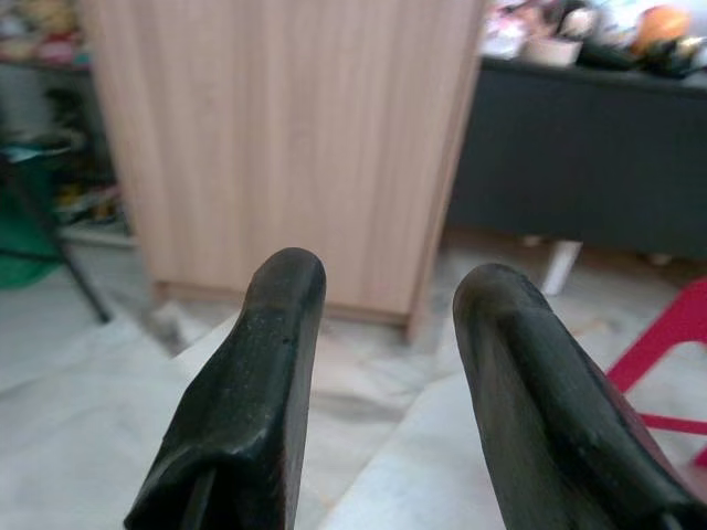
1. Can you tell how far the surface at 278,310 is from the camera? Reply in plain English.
Depth: 0.075 m.
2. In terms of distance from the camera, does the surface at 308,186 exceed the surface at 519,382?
Yes.
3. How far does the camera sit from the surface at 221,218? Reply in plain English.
Maybe 0.833 m.
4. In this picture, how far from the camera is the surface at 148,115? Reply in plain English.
Looks like 0.734 m.
